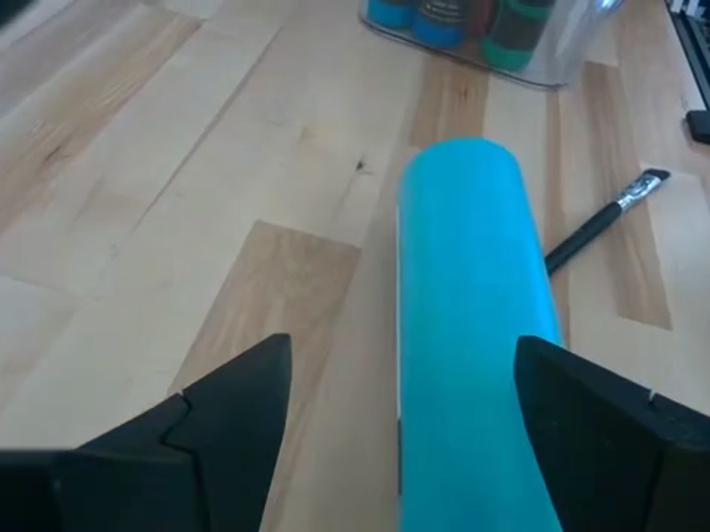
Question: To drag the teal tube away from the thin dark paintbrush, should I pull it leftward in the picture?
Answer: yes

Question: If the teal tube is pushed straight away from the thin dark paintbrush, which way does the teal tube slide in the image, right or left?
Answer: left

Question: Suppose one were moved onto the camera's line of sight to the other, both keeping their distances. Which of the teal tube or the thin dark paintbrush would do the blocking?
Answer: the teal tube

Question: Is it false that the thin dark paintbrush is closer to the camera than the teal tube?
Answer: yes

